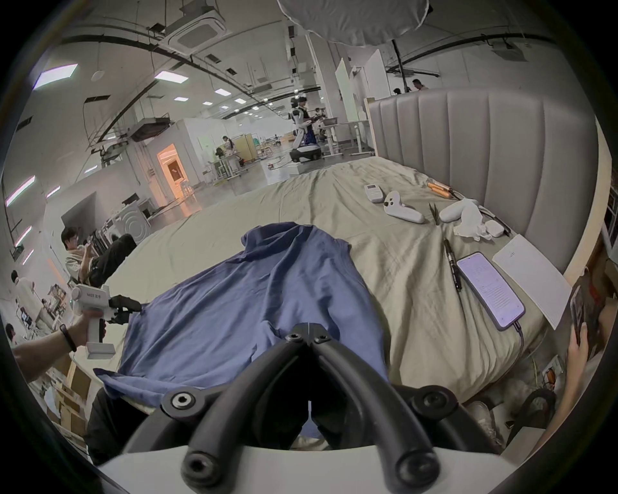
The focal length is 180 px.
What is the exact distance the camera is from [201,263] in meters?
0.516

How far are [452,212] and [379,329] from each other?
36.2 centimetres

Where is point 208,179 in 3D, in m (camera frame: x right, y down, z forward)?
(-3.768, -2.550, 5.894)

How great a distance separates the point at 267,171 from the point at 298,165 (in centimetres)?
161.4

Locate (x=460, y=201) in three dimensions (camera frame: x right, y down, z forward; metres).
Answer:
(0.393, -0.118, 0.358)

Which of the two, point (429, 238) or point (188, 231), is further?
point (188, 231)

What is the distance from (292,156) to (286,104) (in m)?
3.709

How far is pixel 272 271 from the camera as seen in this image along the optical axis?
1.276ft

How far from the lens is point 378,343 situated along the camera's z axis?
0.693ft

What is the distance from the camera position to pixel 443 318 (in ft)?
0.704

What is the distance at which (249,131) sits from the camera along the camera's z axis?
19.356 ft

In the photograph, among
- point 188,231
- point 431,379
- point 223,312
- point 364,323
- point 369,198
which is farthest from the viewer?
point 188,231

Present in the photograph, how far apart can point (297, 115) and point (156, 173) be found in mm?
6253

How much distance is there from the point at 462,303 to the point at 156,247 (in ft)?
4.157

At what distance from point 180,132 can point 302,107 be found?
509.3cm

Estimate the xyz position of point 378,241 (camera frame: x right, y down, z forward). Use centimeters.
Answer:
(15.5, -1.3, 39.4)

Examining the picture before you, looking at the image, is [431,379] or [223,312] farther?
[223,312]

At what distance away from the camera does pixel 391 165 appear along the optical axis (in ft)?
2.567

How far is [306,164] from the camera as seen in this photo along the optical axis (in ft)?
12.040

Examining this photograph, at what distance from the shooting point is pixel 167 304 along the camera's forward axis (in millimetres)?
393

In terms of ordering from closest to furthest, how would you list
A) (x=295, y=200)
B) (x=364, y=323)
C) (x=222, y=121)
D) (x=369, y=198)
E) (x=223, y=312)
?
(x=364, y=323)
(x=223, y=312)
(x=369, y=198)
(x=295, y=200)
(x=222, y=121)

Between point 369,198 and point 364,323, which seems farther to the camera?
point 369,198

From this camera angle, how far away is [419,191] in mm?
527
